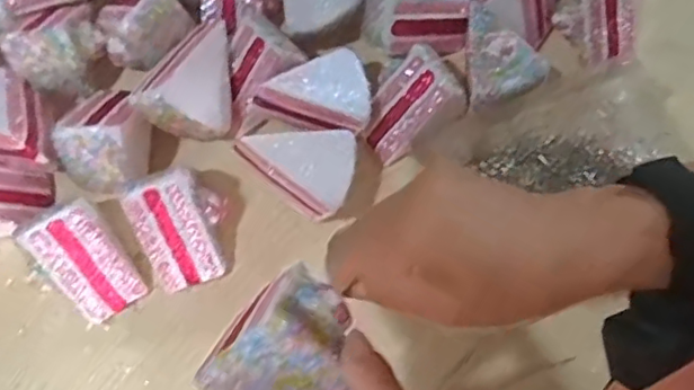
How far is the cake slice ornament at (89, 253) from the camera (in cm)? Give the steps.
Opposite edges: (46, 211), (115, 315)
Real span ≈ 9.2 cm
Span in the image = sqrt((115 - 46)^2 + (315 - 211)^2) = 125 px
Focal length ≈ 670 px
Depth = focal length * real span / span in the image = 670 * 9.2 / 125 = 49.3 cm
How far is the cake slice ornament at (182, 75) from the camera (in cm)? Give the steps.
Opposite edges: (200, 24), (199, 140)
Real span ≈ 9.4 cm
Span in the image = sqrt((200 - 199)^2 + (140 - 24)^2) = 116 px
Depth = focal length * real span / span in the image = 670 * 9.4 / 116 = 54.3 cm
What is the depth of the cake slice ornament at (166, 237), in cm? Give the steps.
Opposite edges: (157, 174), (207, 282)
Real span ≈ 9.0 cm
Span in the image = sqrt((207 - 157)^2 + (282 - 174)^2) = 119 px
Depth = focal length * real span / span in the image = 670 * 9.0 / 119 = 50.7 cm
